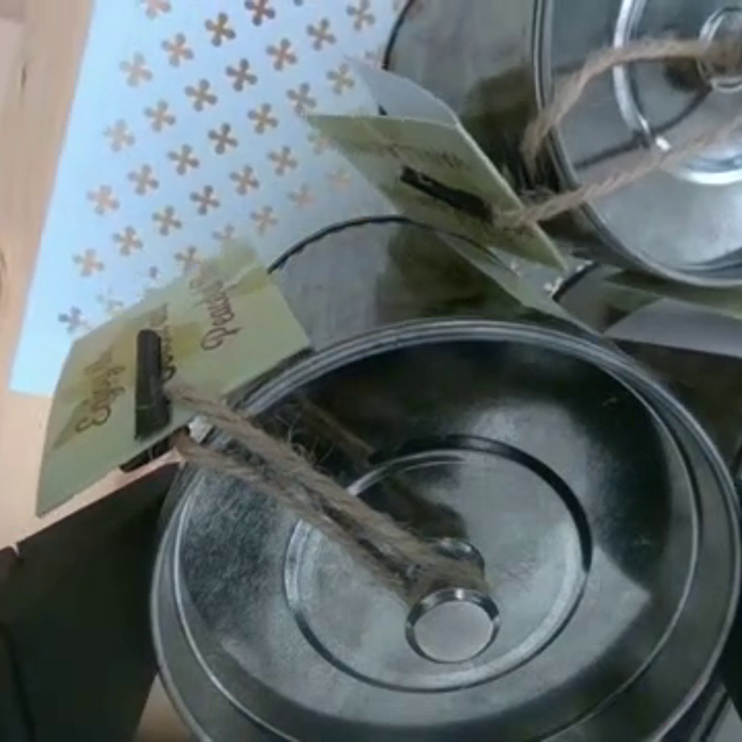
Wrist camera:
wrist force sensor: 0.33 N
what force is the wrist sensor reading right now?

the wrist force sensor reads 0.33 N.

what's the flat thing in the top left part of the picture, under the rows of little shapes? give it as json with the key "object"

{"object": "pale blue patterned sheet"}

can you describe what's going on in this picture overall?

a few shiny silver metal containers sit close together, seen from above, with twine tied to the knobs on their lids and greenish paper tags hanging off the twine. behind them is a pale blue sheet with rows of small coppery flower-like shapes, lying on a light wooden surface. there are also some dark flat pieces around the edges of the nearest container.

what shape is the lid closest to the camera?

round, with a small knob

